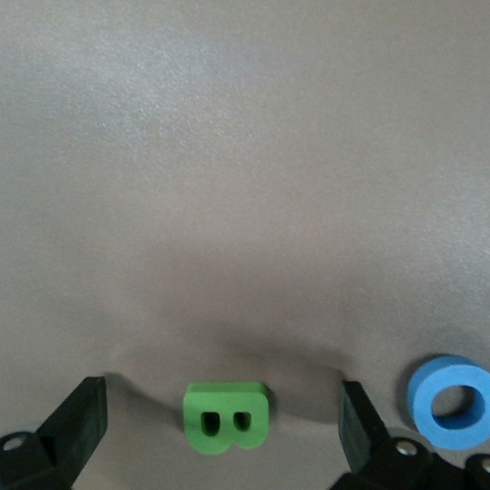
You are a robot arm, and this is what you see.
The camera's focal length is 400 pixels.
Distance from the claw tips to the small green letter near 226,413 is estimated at 2.2 cm.
